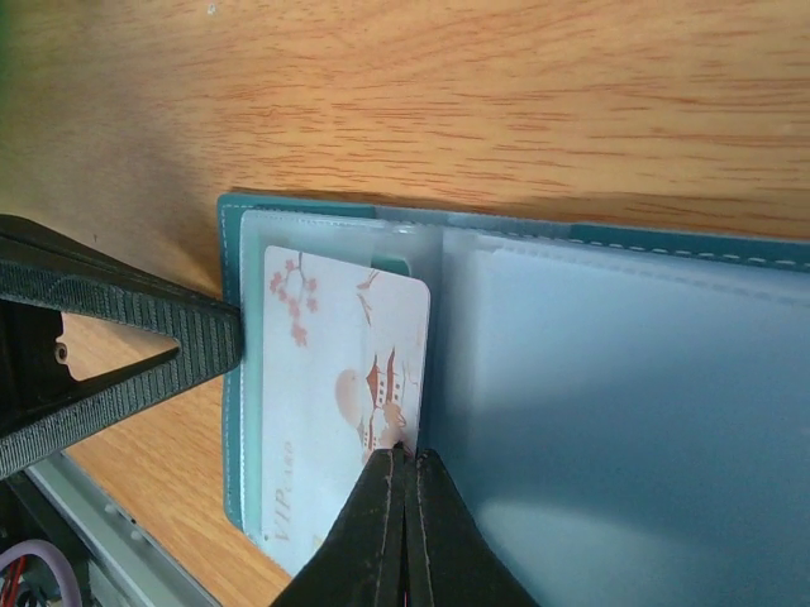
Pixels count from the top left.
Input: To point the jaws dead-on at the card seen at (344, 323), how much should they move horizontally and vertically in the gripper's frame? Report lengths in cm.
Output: Shift 1.3 cm left and 2.0 cm up.
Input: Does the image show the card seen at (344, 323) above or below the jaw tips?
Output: In the image, the card seen at (344, 323) is above the jaw tips.
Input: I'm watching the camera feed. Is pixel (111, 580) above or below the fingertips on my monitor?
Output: Pixel (111, 580) appears below the fingertips in the camera image.
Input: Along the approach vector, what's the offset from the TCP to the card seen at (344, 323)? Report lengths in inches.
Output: About 0.9 in along the axis.
